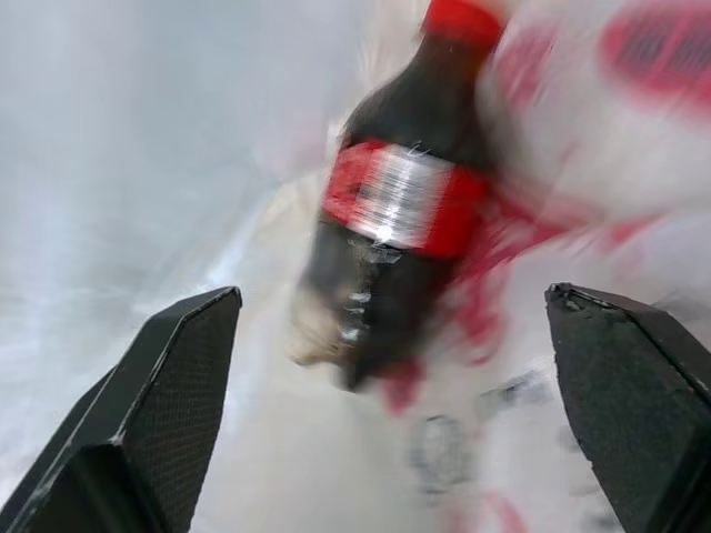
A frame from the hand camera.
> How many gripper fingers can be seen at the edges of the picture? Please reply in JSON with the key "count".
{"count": 2}
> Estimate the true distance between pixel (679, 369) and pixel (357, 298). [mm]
101
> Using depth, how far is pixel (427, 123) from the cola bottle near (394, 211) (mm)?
30
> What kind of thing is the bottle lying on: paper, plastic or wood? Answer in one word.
Plastic
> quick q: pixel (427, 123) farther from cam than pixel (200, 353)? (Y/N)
Y.
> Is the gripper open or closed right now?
Open
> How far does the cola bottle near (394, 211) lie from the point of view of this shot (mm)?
144
